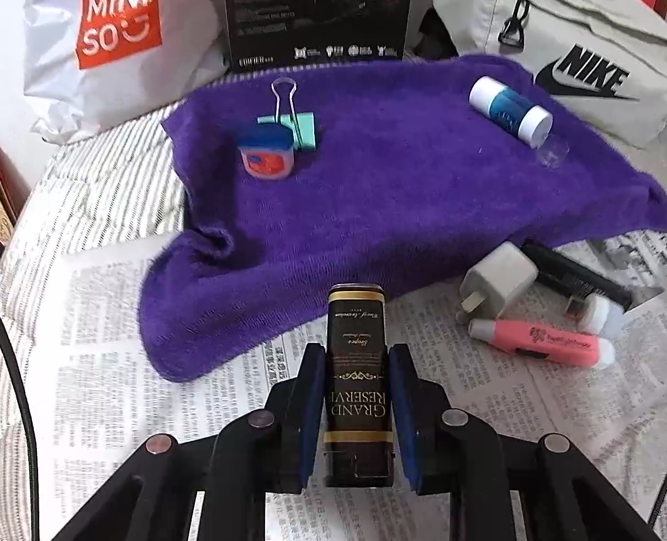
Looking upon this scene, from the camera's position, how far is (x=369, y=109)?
0.273 meters

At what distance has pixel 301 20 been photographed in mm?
301

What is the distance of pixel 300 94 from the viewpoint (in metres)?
0.261

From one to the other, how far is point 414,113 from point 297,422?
0.272 m

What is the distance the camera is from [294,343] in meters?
0.157

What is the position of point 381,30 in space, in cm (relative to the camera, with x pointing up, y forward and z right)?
(28.4, 32.5, 5.2)

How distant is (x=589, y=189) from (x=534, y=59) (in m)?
0.175

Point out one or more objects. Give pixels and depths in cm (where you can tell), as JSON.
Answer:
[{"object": "pale grey Nike waist bag", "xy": [571, 51], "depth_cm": 24.6}, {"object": "black marker-like stick", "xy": [574, 274], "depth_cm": 15.4}, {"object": "spread newspaper", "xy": [102, 326], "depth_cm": 15.6}, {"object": "purple terry towel", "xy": [389, 199], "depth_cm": 20.4}, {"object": "white-capped blue tube", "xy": [509, 108], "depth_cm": 24.1}, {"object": "small clear cap", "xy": [552, 151]}]

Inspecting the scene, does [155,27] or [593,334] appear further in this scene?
[155,27]

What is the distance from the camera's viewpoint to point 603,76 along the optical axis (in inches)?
9.71

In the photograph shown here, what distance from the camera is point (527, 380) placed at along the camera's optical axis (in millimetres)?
140

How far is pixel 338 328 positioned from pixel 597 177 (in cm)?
27.1

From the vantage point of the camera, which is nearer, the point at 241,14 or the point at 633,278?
the point at 633,278

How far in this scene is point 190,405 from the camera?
13.7 centimetres

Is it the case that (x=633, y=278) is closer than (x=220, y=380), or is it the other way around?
(x=220, y=380)

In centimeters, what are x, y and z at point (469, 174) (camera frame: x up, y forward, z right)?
(6.9, 22.1, 9.6)

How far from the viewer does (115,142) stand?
0.271m

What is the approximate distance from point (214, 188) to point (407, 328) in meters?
0.135
